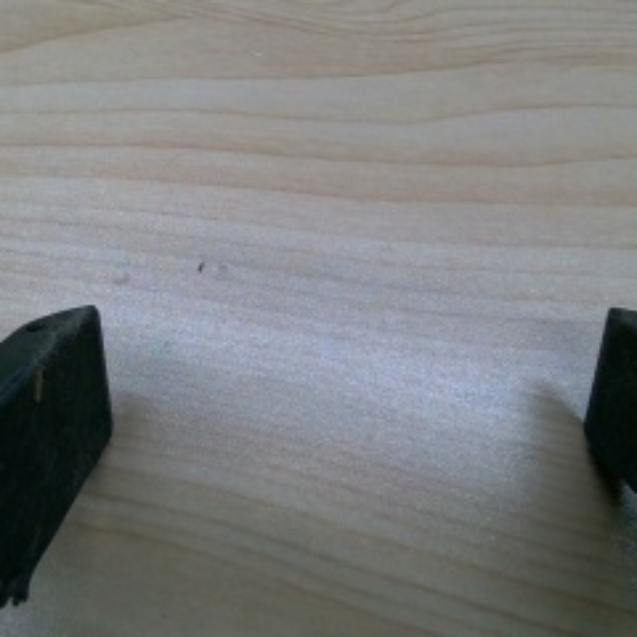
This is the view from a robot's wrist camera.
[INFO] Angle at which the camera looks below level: 63°
